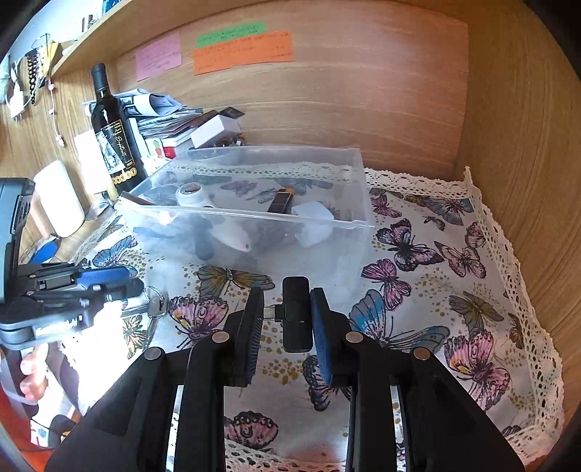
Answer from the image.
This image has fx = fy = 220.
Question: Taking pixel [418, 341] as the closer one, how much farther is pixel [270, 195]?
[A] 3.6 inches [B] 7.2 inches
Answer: B

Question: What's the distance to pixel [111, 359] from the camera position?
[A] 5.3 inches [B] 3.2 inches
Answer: A

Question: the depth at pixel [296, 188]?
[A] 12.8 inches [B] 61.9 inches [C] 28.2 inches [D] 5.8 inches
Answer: A

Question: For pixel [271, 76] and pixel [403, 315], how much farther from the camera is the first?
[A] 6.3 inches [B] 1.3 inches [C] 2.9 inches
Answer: A

